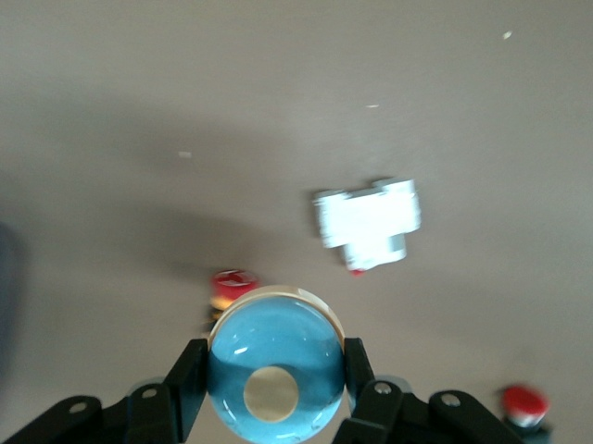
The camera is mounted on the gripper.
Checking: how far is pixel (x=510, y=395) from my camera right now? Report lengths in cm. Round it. Approximately 37 centimeters.
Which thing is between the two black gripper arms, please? A shiny blue round object
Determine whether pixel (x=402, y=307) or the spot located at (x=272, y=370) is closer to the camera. Should be the spot located at (x=272, y=370).
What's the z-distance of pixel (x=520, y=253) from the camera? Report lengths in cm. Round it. Close to 34 centimeters.
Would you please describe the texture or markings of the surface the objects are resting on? It looks smooth and slightly shiny, with soft shadows and a few small pale specks.
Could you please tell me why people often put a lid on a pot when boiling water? A lid keeps the heat in, so the water boils faster.
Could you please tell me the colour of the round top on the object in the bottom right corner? Red
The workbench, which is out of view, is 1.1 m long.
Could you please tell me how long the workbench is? 1.1 m
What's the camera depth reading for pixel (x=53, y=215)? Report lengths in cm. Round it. 31 centimeters or so.
